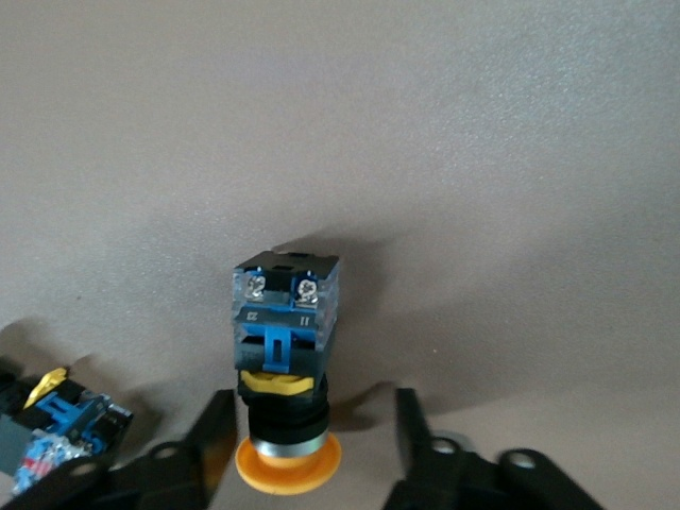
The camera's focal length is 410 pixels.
1. how to center the jaws on the point at column 284, row 352? left or right, up or down, how much
left: 0.3 inches, up: 1.3 inches
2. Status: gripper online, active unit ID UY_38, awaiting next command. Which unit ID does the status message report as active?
The active unit ID is UY_38.
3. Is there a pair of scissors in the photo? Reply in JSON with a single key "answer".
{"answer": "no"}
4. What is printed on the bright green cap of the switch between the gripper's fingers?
The cap of that switch is yellow-orange, not green.
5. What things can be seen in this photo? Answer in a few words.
Two push-button switches, black gripper fingers, grey surface
